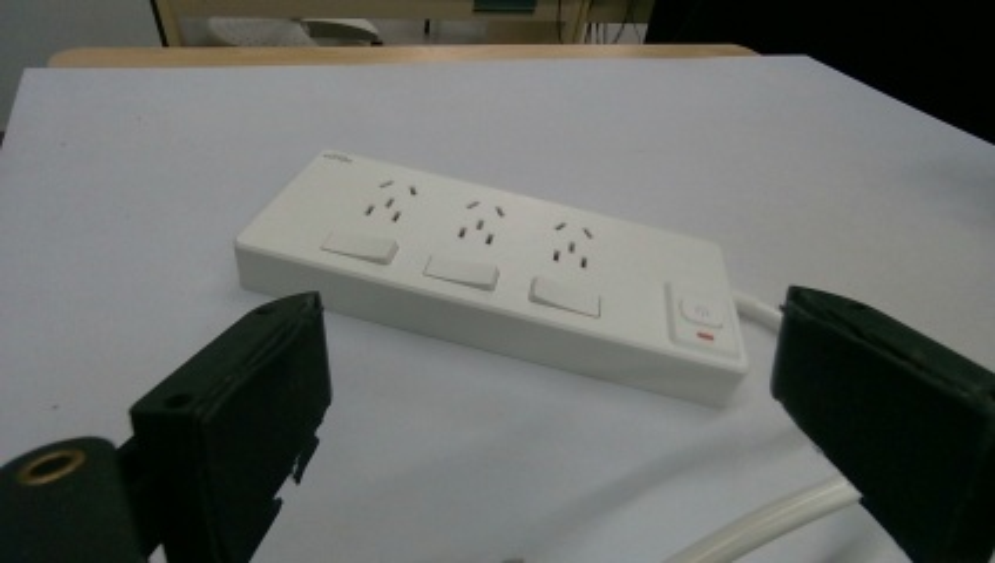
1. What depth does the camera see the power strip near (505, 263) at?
about 22.0 cm
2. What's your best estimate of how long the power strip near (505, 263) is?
about 20.9 cm
